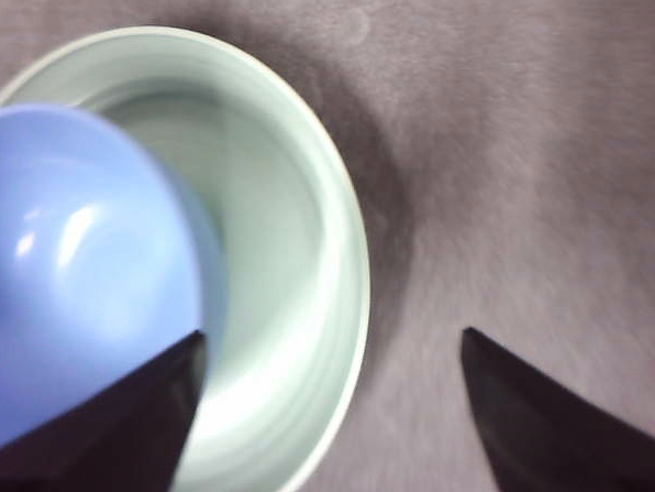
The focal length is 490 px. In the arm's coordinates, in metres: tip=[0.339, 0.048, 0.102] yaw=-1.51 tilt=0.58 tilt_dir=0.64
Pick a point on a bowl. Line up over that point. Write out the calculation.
Bowl: at (99, 266)
Spot straight below the gripper: (397, 322)
Gap right in the picture ~ -0.133 m
Gap up in the picture ~ 0.020 m
Picture right, in the arm's axes = (cos(yaw), sin(yaw)) = (cos(-1.51), sin(-1.51)) = (0.061, -0.998)
Picture up, in the arm's axes = (-sin(yaw), cos(yaw)) = (0.998, 0.061)
Move = gap right * picture right + gap up * picture up = -0.133 * (0.061, -0.998) + 0.020 * (0.998, 0.061) = (0.012, 0.134) m
New position = tip + move = (0.339, 0.048) + (0.012, 0.134) = (0.351, 0.182) m
Distance to move = sqrt(0.012**2 + 0.134**2) = 0.135 m
Lined up before moving (within 0.02 m)? 0.135 >= 0.02, so no
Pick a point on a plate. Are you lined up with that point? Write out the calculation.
Plate: at (199, 101)
Spot straight below the gripper: (397, 322)
Gap right in the picture ~ -0.087 m
Gap up in the picture ~ 0.094 m
Picture right, in the arm's axes = (cos(yaw), sin(yaw)) = (cos(-1.51), sin(-1.51)) = (0.061, -0.998)
Picture up, in the arm's axes = (-sin(yaw), cos(yaw)) = (0.998, 0.061)
Move = gap right * picture right + gap up * picture up = -0.087 * (0.061, -0.998) + 0.094 * (0.998, 0.061) = (0.089, 0.093) m
New position = tip + move = (0.339, 0.048) + (0.089, 0.093) = (0.428, 0.141) m
Distance to move = sqrt(0.089**2 + 0.093**2) = 0.129 m
Lined up (within 0.02 m)? 0.129 >= 0.02, so no
